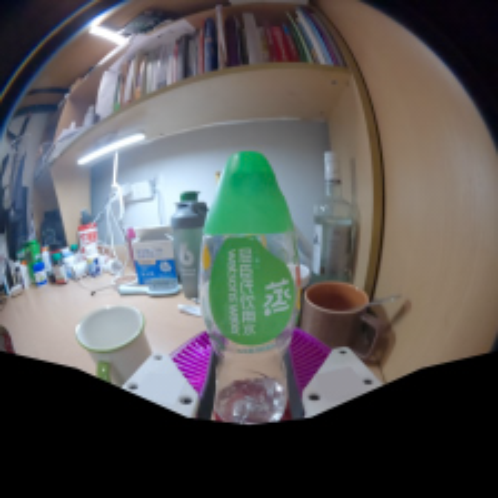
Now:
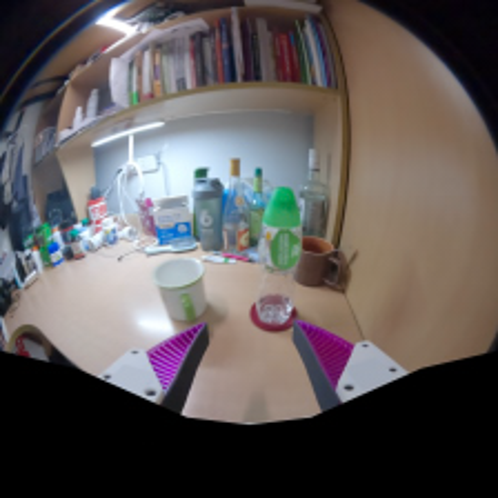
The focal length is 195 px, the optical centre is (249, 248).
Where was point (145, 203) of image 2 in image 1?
[128, 233]
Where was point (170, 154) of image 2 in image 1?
[165, 181]
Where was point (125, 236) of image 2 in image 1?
[109, 269]
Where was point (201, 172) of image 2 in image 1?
[188, 196]
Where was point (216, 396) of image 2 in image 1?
out of view
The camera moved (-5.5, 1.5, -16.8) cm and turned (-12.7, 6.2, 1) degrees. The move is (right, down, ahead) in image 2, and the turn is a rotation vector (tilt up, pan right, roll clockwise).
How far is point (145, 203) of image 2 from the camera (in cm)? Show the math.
Same point in image 1: (128, 233)
Lens distortion: too large to triangulate
Estimated depth ≈ 61.1 cm
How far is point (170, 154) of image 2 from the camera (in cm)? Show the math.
Same point in image 1: (165, 181)
Lens distortion: too large to triangulate
Estimated depth ≈ 73.6 cm
